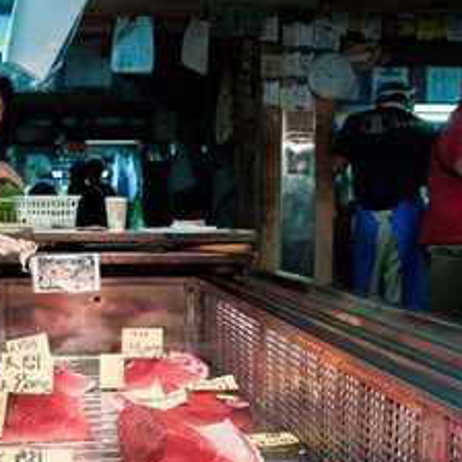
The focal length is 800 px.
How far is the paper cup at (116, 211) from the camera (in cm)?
434.4
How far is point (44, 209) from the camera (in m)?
4.46
